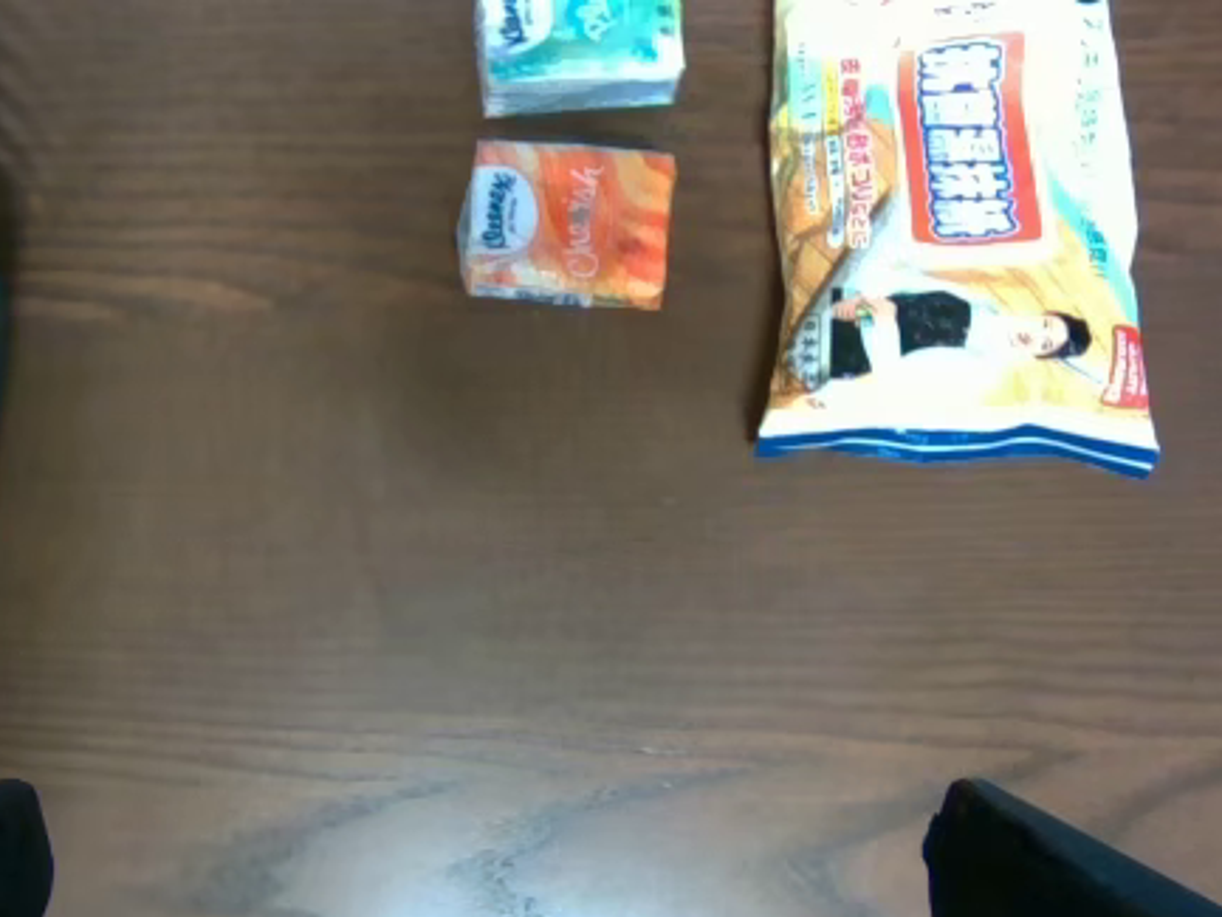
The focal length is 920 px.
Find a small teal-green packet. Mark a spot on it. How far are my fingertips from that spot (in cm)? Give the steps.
Where the fingertips would meet: pixel (468, 834), depth ~ 9.5 cm
Small teal-green packet: pixel (574, 55), depth ~ 33.3 cm
Forward = object depth - fingertip depth = 33.3 - 9.5 = 23.8 cm
Right of the fingertips ~ 3.6 cm
Down from the fingertips ~ -20.0 cm
Total distance = sqrt(forward**2 + right**2 + down**2) = sqrt(23.8**2 + 3.6**2 + (-20.0)**2) = 31.3 cm
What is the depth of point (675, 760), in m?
0.330
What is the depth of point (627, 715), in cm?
33.3
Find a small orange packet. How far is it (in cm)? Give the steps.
Position in the image: (568, 201)
Edges: (463, 213), (668, 234)
Size in pixels = sqrt((668 - 463)**2 + (234 - 213)**2) = 206 px
Actual size ~ 7.3 cm
Distance = focal length * actual size / size in pixels = 920 * 7.3 / 206 = 32.6 cm
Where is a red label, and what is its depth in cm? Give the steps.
Position in the image: (975, 210)
Edges: (906, 149), (1024, 136)
Size in pixels = sqrt((1024 - 906)**2 + (149 - 136)**2) = 119 px
Actual size ~ 4.0 cm
Distance = focal length * actual size / size in pixels = 920 * 4.0 / 119 = 30.9 cm
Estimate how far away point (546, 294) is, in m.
0.332
